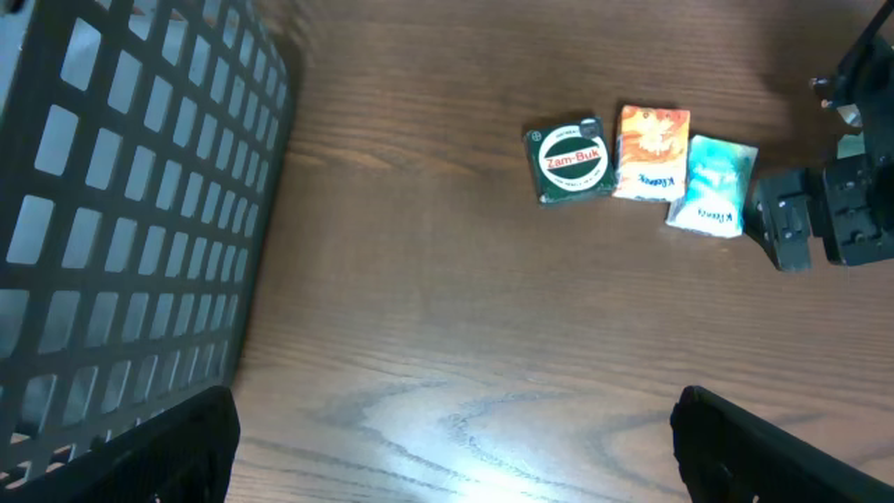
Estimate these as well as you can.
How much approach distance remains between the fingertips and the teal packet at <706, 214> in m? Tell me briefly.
Something like 0.266m.
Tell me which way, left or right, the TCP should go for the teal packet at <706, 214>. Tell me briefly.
Right, no doubt.
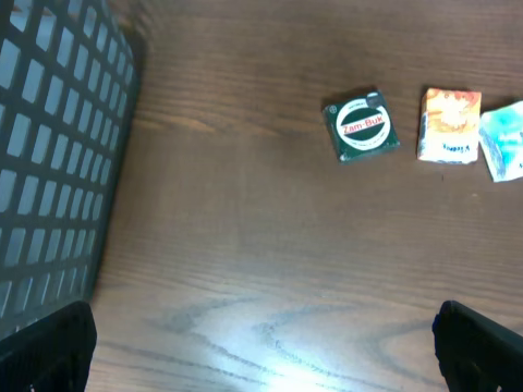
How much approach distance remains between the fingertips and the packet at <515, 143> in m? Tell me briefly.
Something like 0.269m.
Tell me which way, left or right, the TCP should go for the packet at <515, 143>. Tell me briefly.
Right, no doubt.
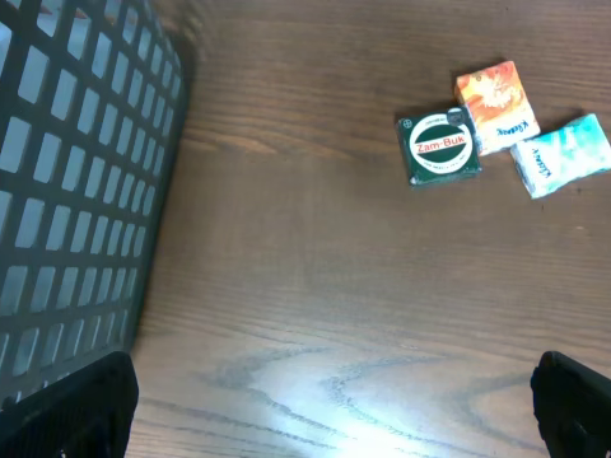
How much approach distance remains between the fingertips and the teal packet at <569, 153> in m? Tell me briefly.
Something like 0.277m.
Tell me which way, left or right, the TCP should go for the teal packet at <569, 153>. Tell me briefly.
Right, no doubt.
